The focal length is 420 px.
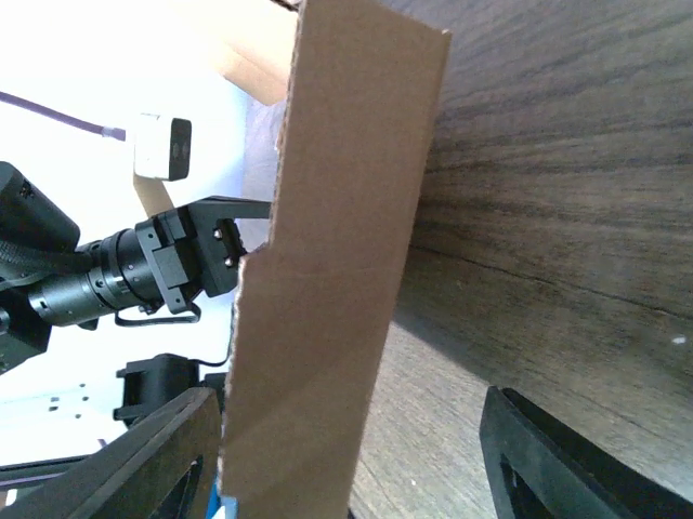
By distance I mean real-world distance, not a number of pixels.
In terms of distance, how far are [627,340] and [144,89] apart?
0.797 metres

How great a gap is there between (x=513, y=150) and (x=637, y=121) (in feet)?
0.142

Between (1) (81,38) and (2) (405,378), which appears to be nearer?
(2) (405,378)

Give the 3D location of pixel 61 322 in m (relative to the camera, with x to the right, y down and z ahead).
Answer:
(-0.211, 0.047, 0.312)

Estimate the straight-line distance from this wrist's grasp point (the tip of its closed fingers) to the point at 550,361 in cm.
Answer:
7.3

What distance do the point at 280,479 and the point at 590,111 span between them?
134 mm

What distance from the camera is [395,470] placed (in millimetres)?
219

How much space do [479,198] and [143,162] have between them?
0.224 m

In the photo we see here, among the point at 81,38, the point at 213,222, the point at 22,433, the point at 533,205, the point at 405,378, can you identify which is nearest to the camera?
the point at 533,205

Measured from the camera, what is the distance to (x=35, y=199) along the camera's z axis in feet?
0.855

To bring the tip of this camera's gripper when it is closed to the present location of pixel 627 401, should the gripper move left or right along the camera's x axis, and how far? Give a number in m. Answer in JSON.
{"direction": "right", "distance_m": 0.073}

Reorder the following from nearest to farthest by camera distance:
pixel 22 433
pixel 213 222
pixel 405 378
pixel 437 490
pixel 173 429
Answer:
pixel 173 429
pixel 437 490
pixel 405 378
pixel 213 222
pixel 22 433

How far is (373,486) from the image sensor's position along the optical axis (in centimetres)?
24.4

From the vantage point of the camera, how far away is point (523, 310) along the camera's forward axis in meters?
0.143

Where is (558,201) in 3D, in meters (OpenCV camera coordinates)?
(0.067, -0.018, 0.131)

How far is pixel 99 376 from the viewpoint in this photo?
18.29 inches

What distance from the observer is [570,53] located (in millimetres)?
128

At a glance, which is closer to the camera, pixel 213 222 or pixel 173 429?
pixel 173 429

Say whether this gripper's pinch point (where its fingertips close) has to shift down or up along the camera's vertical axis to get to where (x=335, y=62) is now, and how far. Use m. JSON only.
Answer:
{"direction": "up", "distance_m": 0.073}

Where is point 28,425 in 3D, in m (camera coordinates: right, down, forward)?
(-0.319, 0.168, 0.423)

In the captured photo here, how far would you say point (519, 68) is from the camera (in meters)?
0.147

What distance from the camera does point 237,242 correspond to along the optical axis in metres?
0.325

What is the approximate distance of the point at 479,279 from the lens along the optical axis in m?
0.164

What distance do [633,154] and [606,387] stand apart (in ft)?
0.208

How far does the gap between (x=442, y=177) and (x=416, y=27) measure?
0.107 meters

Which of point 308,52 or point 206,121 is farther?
point 206,121

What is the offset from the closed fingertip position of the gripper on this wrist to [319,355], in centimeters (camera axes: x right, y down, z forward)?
(-0.8, -1.1, 0.9)
